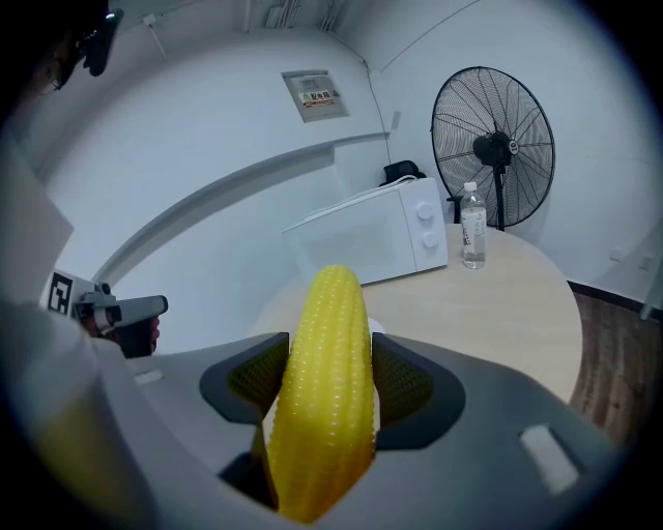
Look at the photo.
[request] How far is the bottle @ (473, 240) from where the picture was taken? Reply in plain English.
[reply] It's roughly 31.5 centimeters from the lens.
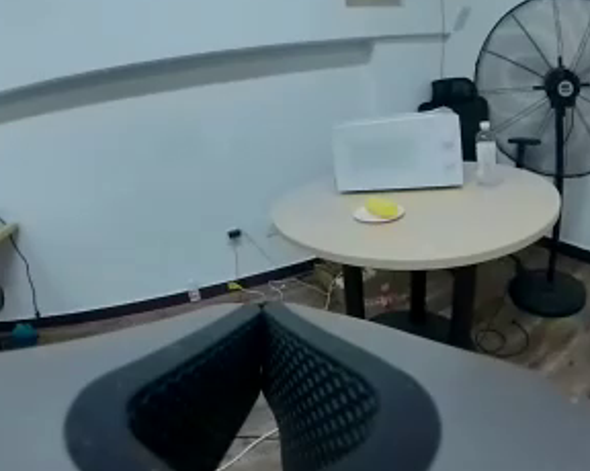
[request] How far is the surface at (507, 277) from where the picture was taken? Reply in plain English.
[reply] It's roughly 168.8 centimeters from the lens.
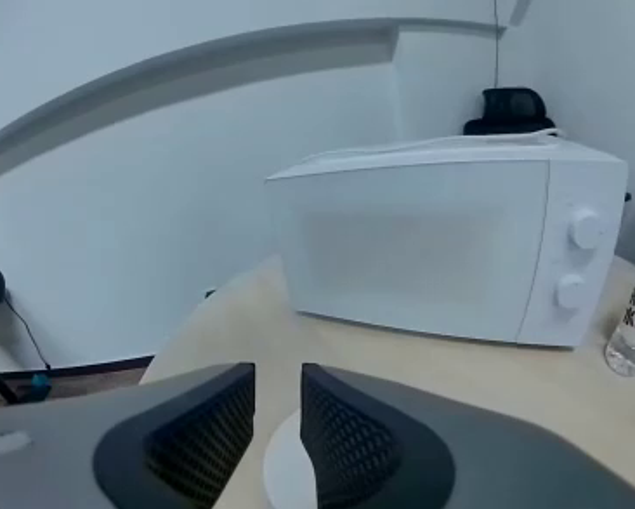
[request] How far is the plate @ (285, 473) from where the picture was taken? Reply in plain English.
[reply] It's roughly 23.0 centimeters from the lens.
